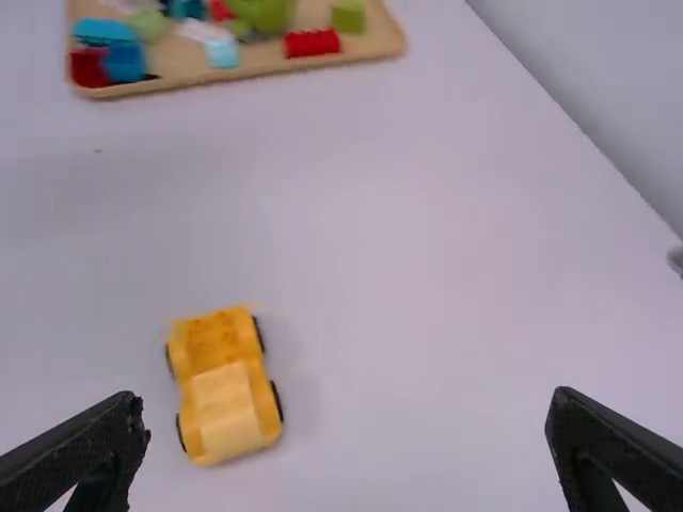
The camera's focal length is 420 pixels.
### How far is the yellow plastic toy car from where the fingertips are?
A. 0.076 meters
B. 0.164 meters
B

